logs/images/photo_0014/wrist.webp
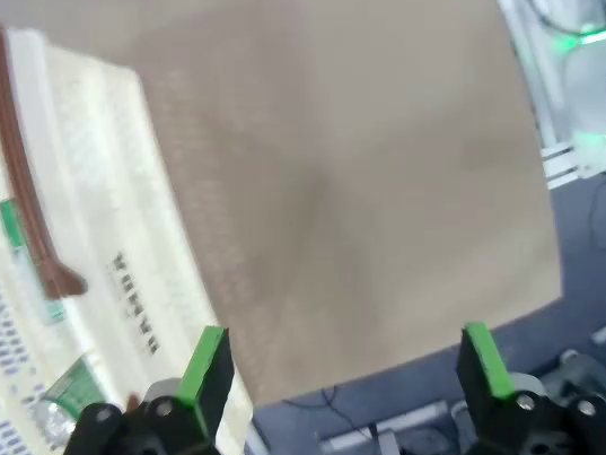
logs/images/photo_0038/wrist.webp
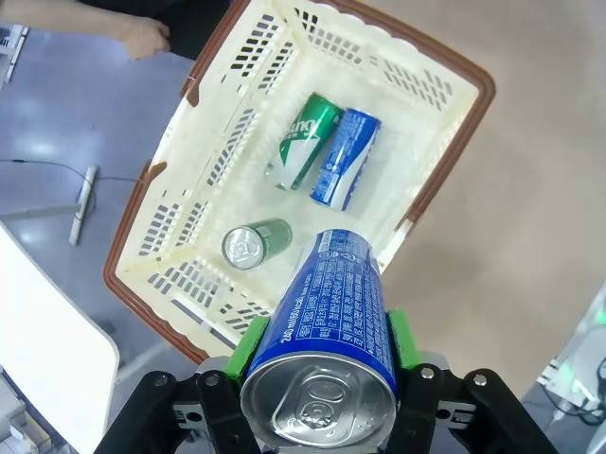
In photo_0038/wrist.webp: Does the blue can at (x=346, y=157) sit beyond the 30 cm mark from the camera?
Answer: yes
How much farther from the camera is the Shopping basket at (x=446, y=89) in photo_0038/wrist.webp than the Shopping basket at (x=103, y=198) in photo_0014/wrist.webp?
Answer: 5 cm
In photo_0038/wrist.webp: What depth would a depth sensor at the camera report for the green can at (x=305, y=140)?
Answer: 43 cm
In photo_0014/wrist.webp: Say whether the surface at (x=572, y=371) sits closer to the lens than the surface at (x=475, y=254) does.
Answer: no
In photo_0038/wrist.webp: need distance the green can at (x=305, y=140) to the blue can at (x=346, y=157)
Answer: 6 cm
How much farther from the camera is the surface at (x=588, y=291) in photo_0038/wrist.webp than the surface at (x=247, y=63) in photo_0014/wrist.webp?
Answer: 6 cm
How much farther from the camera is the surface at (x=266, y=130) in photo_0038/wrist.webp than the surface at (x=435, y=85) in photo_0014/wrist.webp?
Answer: 14 cm
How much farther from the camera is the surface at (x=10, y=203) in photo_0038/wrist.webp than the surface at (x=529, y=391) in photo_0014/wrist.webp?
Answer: 180 cm
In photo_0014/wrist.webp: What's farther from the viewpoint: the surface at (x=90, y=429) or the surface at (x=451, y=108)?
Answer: the surface at (x=451, y=108)
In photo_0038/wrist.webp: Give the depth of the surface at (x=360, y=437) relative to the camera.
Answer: 10 cm
